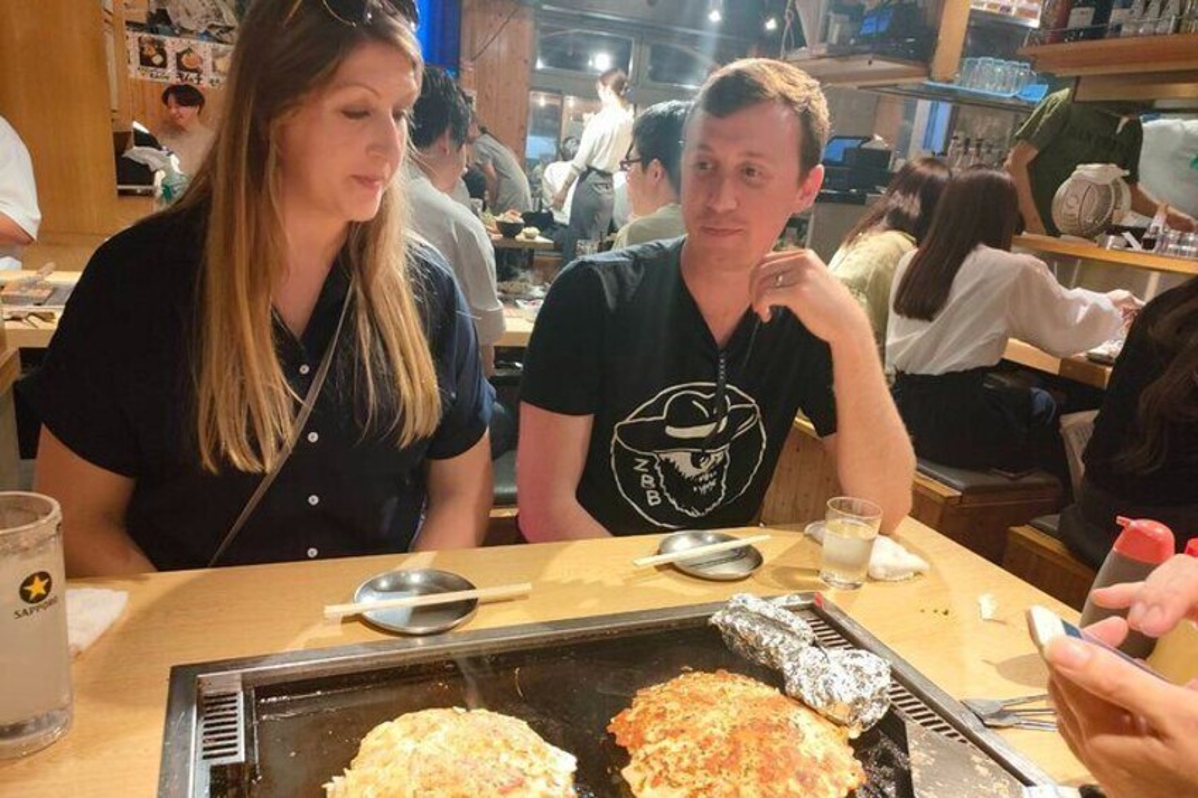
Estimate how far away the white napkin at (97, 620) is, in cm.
102.2
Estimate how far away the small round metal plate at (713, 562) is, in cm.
137.0
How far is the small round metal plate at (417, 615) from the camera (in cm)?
114.3
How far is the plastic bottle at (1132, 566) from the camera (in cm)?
114.3
